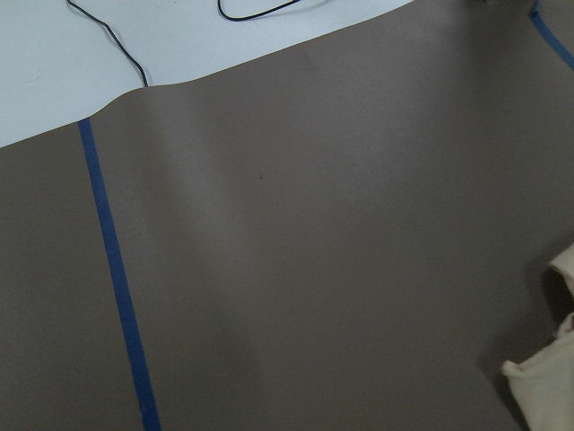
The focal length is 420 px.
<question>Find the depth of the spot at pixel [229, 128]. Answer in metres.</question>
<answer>Depth: 0.342 metres.</answer>
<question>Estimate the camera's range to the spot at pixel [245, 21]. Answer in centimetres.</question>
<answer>Maybe 54.7 centimetres.</answer>
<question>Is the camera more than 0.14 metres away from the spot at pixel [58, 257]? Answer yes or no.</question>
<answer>yes</answer>
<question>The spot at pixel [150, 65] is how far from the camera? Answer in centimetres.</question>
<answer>Roughly 52.3 centimetres.</answer>
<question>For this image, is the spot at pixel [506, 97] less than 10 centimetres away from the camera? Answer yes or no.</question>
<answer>no</answer>
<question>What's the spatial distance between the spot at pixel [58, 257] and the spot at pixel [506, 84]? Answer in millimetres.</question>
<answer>It's about 374 millimetres.</answer>
